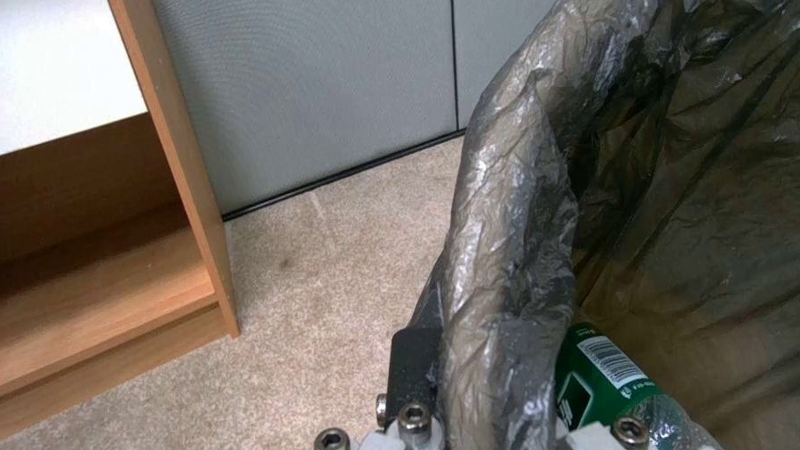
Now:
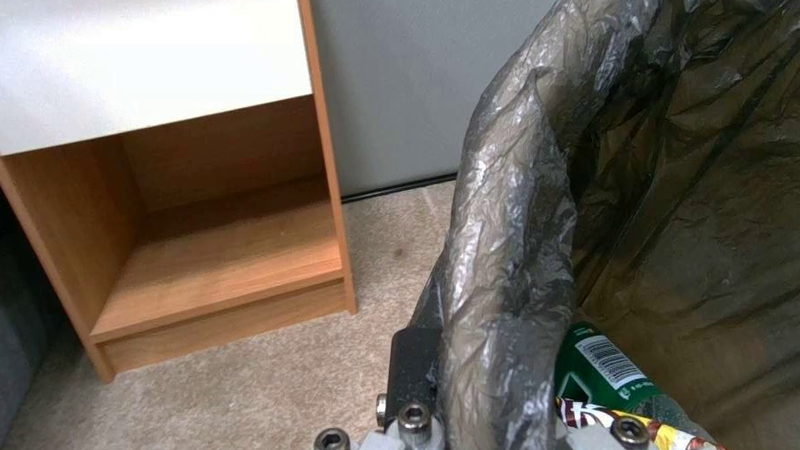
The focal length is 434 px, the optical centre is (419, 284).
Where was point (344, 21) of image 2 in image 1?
[197, 28]
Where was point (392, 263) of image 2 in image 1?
[277, 275]
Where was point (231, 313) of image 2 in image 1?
[92, 364]
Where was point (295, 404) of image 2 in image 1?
[170, 448]
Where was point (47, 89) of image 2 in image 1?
out of view
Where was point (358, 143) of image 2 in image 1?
[232, 155]
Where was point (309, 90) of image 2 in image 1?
[142, 106]
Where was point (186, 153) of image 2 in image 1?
[25, 194]
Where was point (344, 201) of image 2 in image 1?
[225, 218]
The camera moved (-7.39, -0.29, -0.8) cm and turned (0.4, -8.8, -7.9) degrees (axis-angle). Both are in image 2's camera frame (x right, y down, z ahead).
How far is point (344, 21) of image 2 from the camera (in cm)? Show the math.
Match in image 1: (197, 28)
Lens distortion: small, but non-square pixels can throw off triangulation
Estimated depth ≈ 76.3 cm
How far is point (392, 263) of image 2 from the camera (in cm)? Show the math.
Match in image 1: (277, 275)
Lens distortion: small
Corrected for the turn = (277, 275) rotated by (-0.4, 8.8, 7.9) degrees = (350, 264)
Disparity in x = 350 − 392 = -42 px
Pixels from centre = 350 − 419 = -69 px
Depth = (focal length × move right − pixels from centre × move ahead) ÷ disparity = (434 × (-7.39) − (-69) × (-0.8)) ÷ (-42) = (-3207.26 − 55.2) ÷ (-42) = -3262.46 ÷ (-42) = 77.7 cm
